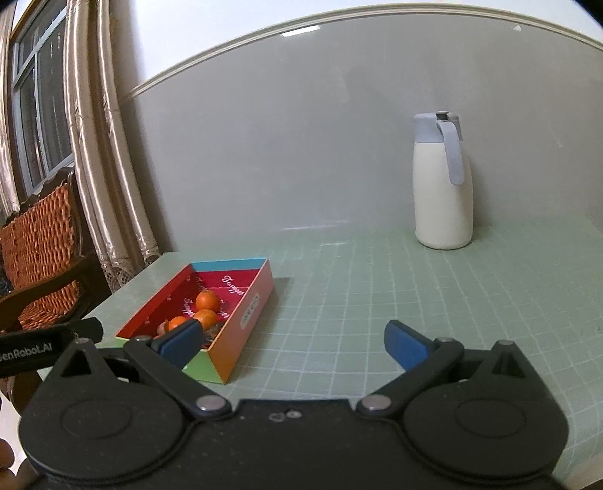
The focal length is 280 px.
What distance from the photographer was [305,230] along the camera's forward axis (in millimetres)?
705

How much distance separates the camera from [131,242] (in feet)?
2.581

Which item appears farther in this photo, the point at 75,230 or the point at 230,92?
the point at 75,230

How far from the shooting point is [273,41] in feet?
1.722

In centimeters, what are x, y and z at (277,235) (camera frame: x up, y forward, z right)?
(5.6, 73.3, -4.3)

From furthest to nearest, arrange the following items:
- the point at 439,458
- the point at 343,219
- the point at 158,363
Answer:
the point at 343,219 > the point at 158,363 > the point at 439,458

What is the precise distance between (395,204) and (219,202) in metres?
0.460

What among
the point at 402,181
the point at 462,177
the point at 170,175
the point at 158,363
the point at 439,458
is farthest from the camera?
the point at 170,175

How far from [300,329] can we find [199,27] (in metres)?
0.807

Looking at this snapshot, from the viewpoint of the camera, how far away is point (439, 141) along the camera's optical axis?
0.416 metres

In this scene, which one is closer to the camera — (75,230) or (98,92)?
(98,92)

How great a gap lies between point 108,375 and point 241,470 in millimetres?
47

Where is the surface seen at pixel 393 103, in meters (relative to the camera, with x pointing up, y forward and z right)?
(0.334, 0.517, 0.217)

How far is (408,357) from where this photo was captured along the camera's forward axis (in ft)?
0.336

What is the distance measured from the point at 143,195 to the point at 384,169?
725mm

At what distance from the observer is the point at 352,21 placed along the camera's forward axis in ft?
1.495

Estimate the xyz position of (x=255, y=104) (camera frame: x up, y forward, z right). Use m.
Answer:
(0.369, 0.605, -0.093)

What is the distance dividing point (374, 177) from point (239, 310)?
0.432 metres

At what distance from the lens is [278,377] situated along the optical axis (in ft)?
0.982

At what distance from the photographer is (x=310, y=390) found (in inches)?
10.79

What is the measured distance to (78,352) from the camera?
6.9cm

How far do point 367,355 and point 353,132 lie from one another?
18.76 inches

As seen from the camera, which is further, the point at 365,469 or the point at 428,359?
the point at 428,359
